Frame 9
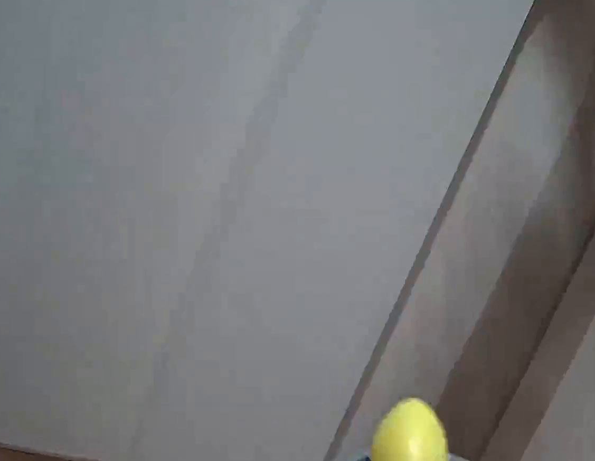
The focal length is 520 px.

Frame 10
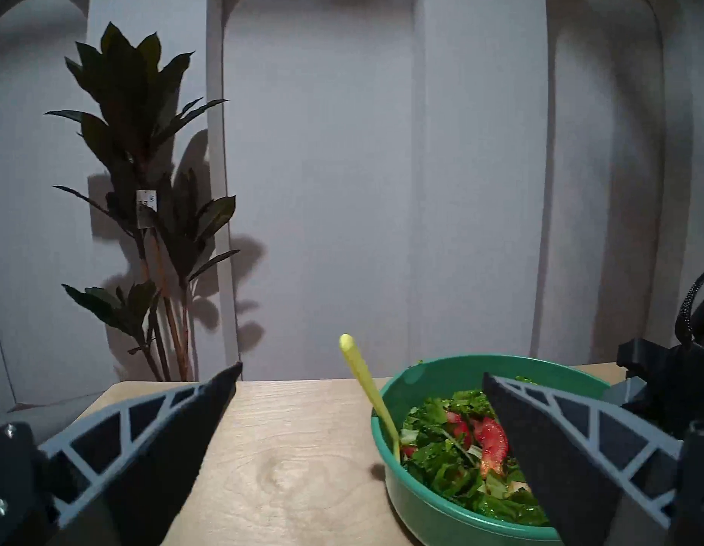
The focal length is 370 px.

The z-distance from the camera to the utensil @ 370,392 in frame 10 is 0.28 m.
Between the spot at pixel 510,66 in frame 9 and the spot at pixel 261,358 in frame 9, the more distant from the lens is the spot at pixel 510,66 in frame 9.
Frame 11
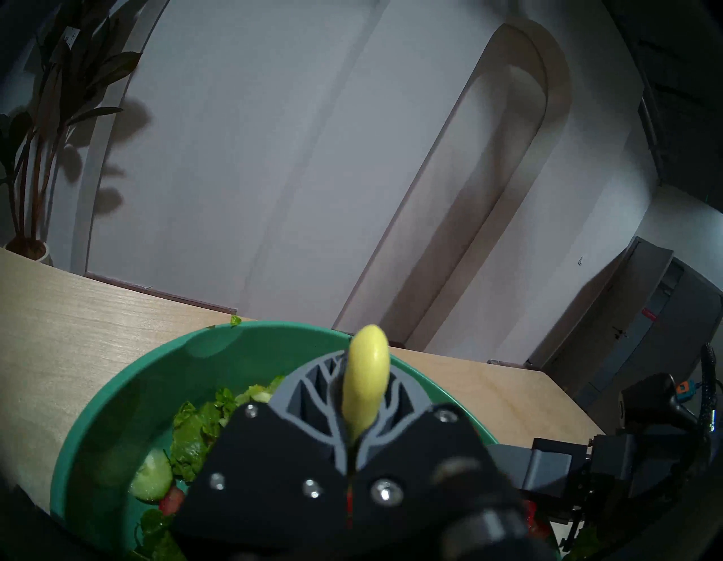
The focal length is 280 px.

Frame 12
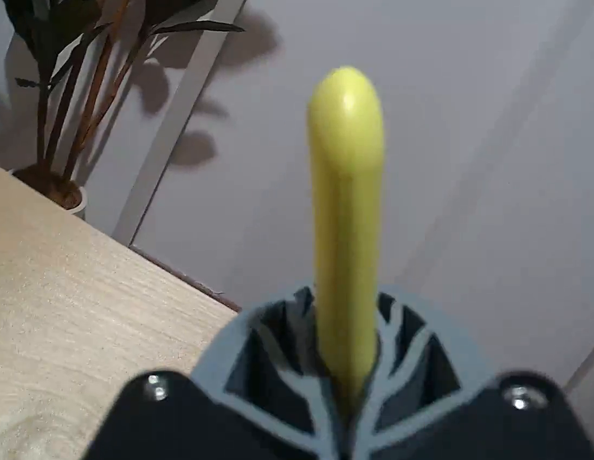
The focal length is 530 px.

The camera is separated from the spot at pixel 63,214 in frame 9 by 1.34 m.
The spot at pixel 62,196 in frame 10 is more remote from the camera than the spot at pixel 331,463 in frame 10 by 1.14 m.
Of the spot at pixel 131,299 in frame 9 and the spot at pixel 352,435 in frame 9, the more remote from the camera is the spot at pixel 352,435 in frame 9.
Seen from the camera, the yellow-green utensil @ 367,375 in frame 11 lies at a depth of 0.08 m.
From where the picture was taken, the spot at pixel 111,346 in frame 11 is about 0.18 m away.
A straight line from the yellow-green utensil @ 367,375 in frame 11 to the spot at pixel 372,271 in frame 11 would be 1.65 m long.
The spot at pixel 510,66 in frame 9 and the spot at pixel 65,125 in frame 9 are 1.26 m apart.
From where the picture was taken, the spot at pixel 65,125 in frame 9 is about 1.30 m away.
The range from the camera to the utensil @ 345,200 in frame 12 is 0.08 m.
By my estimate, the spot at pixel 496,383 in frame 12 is 0.08 m from the camera.
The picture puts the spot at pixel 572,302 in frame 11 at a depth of 2.99 m.
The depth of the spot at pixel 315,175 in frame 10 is 1.55 m.
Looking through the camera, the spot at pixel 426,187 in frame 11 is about 1.58 m away.
